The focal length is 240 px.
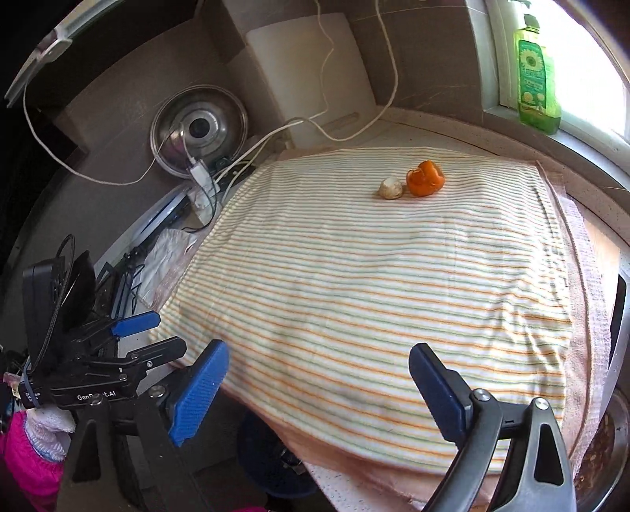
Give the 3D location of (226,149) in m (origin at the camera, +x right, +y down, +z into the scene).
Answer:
(-0.275, -0.377, 0.626)

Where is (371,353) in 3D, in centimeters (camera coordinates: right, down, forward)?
(4.7, 6.9, 20.0)

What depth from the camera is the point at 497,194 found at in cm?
25.6

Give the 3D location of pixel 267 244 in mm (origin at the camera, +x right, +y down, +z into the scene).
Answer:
(-74, -44, 352)

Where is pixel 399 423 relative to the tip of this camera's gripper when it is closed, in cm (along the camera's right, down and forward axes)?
(6.2, 7.9, 2.5)

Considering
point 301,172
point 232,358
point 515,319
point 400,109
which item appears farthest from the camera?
point 400,109

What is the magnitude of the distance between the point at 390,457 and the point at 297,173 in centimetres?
47.0

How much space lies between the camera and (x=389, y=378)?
0.589ft

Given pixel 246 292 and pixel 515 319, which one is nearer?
pixel 515 319

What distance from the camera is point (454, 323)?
0.188 metres

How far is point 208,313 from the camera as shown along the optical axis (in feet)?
1.005

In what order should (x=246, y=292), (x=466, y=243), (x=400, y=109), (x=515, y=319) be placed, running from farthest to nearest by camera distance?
(x=400, y=109), (x=246, y=292), (x=466, y=243), (x=515, y=319)

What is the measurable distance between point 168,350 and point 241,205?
0.358 m

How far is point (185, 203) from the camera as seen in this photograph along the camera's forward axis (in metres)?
0.524

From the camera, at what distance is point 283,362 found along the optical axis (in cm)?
22.6

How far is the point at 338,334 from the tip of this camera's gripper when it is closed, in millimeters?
97

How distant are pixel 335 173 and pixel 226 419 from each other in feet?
2.080

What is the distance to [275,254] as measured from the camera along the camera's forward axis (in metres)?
0.335

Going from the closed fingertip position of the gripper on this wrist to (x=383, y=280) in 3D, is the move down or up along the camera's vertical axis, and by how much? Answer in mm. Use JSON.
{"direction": "up", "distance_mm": 30}

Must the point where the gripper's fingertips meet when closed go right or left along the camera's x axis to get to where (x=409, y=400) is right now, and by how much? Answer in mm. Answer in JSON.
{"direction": "right", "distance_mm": 71}

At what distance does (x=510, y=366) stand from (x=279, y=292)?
0.259 metres

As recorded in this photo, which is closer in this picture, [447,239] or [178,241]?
[447,239]

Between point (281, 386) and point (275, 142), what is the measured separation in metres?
0.573

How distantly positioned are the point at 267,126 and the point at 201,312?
1.759 feet

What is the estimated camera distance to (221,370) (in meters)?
0.109

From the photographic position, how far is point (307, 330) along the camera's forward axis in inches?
9.31

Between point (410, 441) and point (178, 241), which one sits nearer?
point (410, 441)
